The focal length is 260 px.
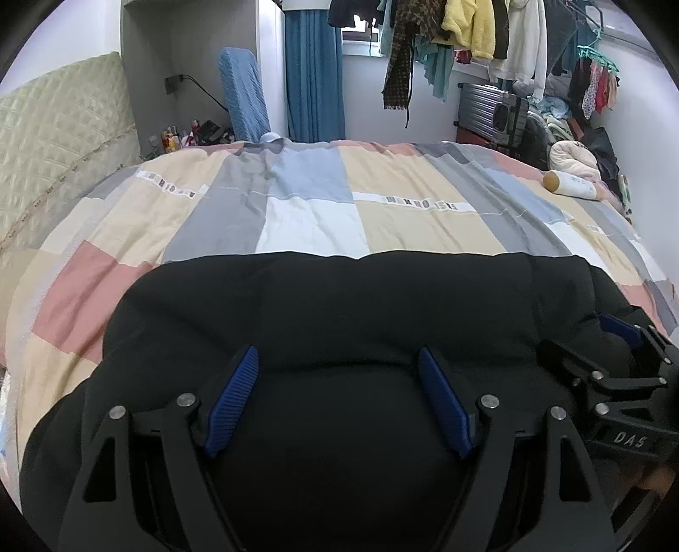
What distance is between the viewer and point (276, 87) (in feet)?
3.764

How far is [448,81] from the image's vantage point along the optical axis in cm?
111.5

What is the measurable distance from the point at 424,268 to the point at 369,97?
80.24 inches

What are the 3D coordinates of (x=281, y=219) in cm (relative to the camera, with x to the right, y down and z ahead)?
(-8.9, -9.5, 40.3)

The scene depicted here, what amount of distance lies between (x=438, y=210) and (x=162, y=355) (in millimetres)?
458

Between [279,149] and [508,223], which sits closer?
[508,223]

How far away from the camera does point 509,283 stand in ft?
0.430

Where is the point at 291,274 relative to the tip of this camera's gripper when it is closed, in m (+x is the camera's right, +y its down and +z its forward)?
(-0.024, -0.037, 0.005)

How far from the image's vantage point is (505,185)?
1.678 feet

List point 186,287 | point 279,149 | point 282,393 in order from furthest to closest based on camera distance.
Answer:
1. point 279,149
2. point 186,287
3. point 282,393

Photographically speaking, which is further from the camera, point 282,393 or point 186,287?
point 186,287

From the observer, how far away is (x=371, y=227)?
40.0 cm

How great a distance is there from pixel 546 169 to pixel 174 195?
209.8cm

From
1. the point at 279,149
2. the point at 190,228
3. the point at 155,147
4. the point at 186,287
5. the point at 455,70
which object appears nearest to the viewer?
the point at 186,287

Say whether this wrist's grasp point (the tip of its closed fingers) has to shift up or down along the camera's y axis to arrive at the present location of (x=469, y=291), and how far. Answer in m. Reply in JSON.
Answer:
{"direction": "up", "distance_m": 0.028}

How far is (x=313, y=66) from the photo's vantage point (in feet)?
4.407

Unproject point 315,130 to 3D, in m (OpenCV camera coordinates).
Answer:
(-0.164, -1.100, 1.693)

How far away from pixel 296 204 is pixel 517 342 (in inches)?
15.52

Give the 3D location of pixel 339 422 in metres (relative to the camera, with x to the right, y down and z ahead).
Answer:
(0.001, 0.053, 0.086)

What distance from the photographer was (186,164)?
0.509 metres

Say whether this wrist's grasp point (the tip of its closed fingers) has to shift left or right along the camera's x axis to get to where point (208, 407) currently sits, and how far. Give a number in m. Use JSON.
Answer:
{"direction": "left", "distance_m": 0.039}

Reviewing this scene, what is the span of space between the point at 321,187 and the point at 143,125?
2.847 feet

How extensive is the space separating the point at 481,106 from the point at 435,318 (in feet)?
6.619

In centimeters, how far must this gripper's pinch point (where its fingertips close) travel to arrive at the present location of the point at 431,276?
6.2

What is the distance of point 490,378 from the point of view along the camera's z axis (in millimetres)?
108

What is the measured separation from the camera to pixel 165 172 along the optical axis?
454mm

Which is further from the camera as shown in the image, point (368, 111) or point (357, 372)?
point (368, 111)
